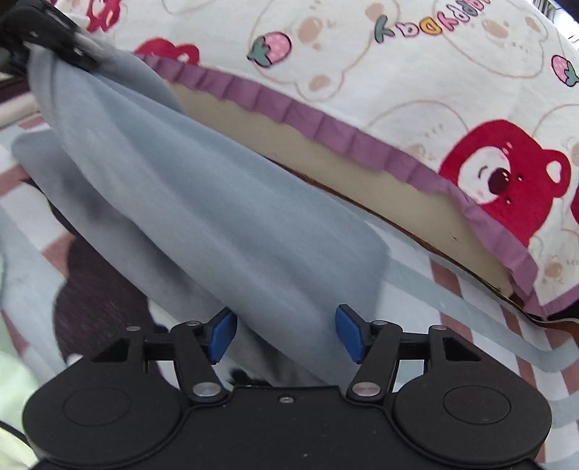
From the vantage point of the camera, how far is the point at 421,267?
382 mm

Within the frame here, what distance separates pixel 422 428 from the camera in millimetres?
41

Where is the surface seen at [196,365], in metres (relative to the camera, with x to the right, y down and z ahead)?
(-0.024, 0.031, 0.067)

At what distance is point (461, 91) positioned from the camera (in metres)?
0.290

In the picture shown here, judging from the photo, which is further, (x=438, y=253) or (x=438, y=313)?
(x=438, y=253)

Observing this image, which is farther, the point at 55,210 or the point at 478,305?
the point at 478,305

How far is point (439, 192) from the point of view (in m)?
0.392

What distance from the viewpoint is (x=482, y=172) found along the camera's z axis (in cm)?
32.0

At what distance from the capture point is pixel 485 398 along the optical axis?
0.044 meters

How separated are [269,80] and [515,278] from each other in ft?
1.655

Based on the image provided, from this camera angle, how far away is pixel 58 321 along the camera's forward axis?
0.145m

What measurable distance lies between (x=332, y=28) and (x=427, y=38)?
146 millimetres

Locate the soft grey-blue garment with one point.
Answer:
(202,203)

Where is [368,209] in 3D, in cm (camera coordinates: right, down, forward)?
(14.7, -7.3, 45.8)

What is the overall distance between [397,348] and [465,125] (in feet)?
1.343

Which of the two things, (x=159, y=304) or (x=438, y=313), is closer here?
(x=159, y=304)

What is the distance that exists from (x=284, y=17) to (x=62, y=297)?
471 millimetres

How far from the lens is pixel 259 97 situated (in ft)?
1.313
